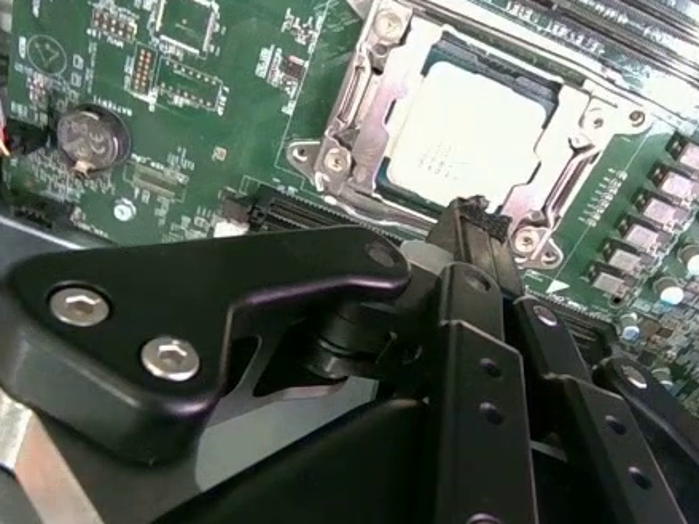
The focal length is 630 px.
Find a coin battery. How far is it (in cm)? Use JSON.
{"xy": [91, 137], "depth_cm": 20.5}
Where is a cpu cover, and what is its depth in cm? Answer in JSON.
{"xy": [347, 113], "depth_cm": 19.6}
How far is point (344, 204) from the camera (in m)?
0.215
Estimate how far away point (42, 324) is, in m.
0.068
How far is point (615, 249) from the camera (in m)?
0.216
